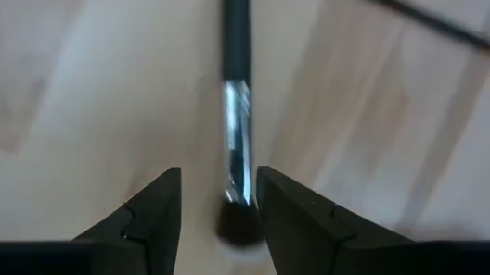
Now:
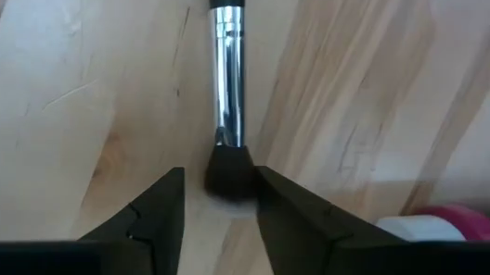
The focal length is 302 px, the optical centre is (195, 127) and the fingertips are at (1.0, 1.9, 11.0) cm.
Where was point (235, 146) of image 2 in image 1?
[244, 204]
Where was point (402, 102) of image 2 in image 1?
[382, 158]
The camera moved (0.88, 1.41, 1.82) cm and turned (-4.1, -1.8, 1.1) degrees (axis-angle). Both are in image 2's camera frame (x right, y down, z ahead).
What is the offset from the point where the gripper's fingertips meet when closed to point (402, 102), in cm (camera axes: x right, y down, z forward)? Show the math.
Same point in image 1: (382, 158)
Lens distortion: small
Corrected for the turn = (382, 158) rotated by (4.1, 1.8, -1.1) degrees = (395, 133)
Parallax in y = 133 - 102 = 31 px
Pixels from centre = 133 - 127 = 6 px
Depth = (focal length * move down - pixels from centre * move ahead) / parallax = (302 * 1.41 - 6 * 1.82) / 31 = (425.82 - 10.92) / 31 = 414.9 / 31 = 13.4 cm
Right of the camera = (x - centre x) * depth / focal length = (402 - 195) * 13.4 / 302 = 9.2 cm
Down from the camera = (y - centre y) * depth / focal length = (102 - 127) * 13.4 / 302 = -1.1 cm
Offset = (right, down, depth) - fingertips = (9.2, -1.1, 13.4) - (1.0, 1.9, 11.0) = (8.2, -3.0, 2.4) cm
Between the fingers? no
